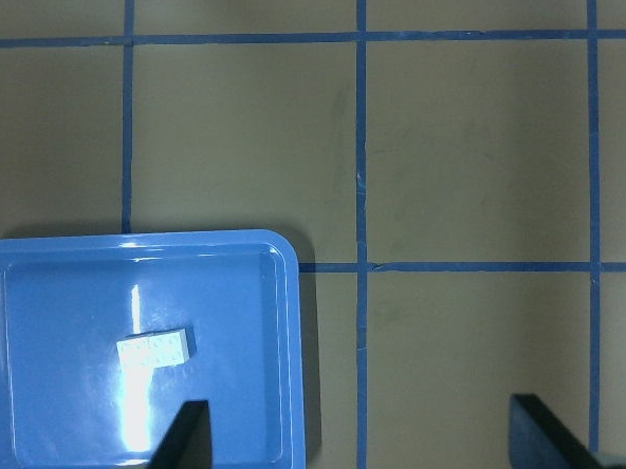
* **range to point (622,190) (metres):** 0.49
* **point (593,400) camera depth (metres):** 0.50
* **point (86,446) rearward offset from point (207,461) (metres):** 0.37
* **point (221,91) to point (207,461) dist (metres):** 0.43
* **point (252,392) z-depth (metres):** 0.51
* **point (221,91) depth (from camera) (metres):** 0.51
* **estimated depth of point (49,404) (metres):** 0.52
